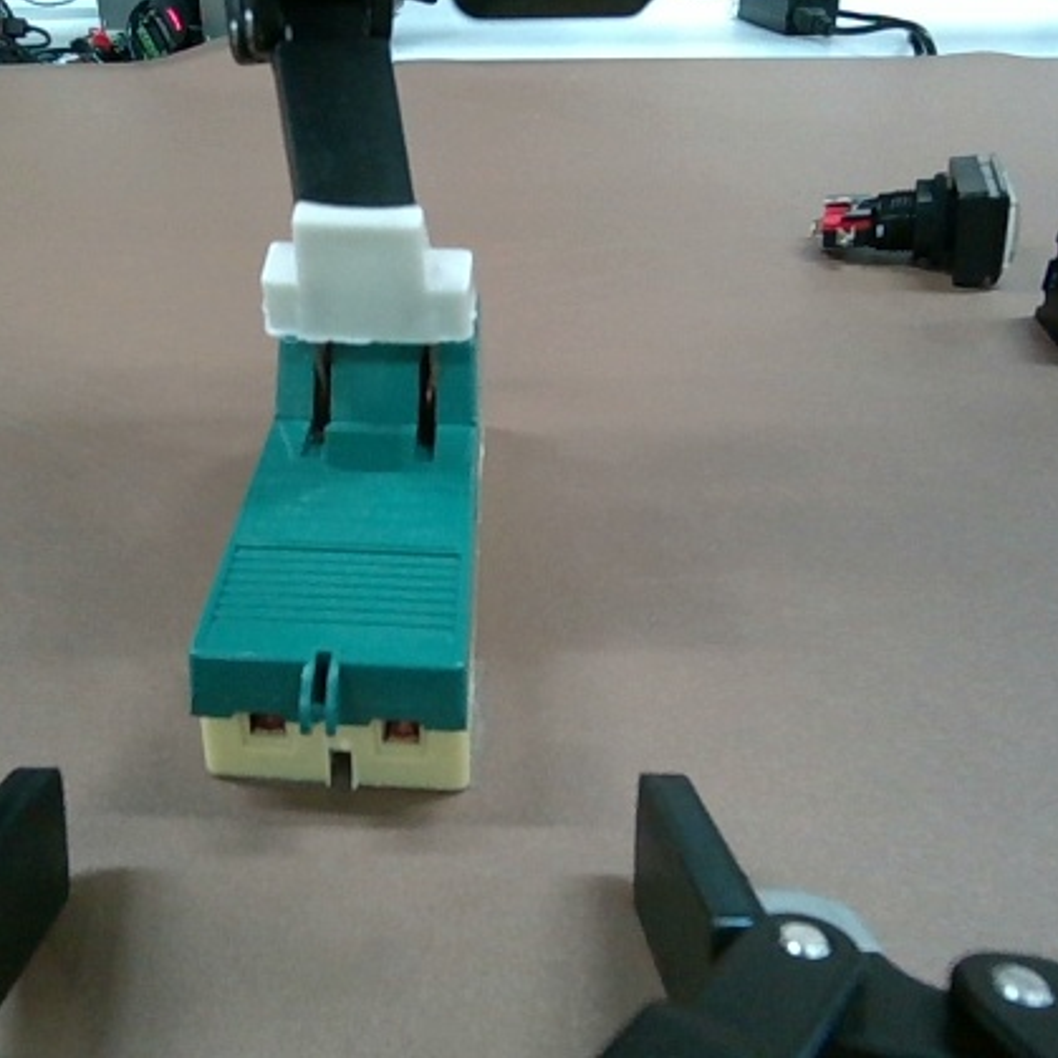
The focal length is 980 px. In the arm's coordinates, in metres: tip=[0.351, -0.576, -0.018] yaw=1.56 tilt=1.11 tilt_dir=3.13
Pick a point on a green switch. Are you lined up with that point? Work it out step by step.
Green switch: at (337, 604)
Going straight down, the gripper lands at: (348, 832)
Error right in the image ≈ 0.000 m
Error up in the image ≈ 0.015 m
Image right, in the arm's axes = (cos(yaw), sin(yaw)) = (cos(1.56), sin(1.56)) = (0.011, 1.000)
Image up, in the arm's axes = (-sin(yaw), cos(yaw)) = (-1.000, 0.011)
Move = error right × image right + error up × image up = 0.000 × (0.011, 1.000) + 0.015 × (-1.000, 0.011) = (-0.015, 0.000) m
Goal = tip + move = (0.351, -0.576) + (-0.015, 0.000) = (0.336, -0.576) m
Distance to move = √((-0.015)² + 0.000²) = 0.015 m
Lined up (within 0.02 m)? 0.015 < 0.02, so yes
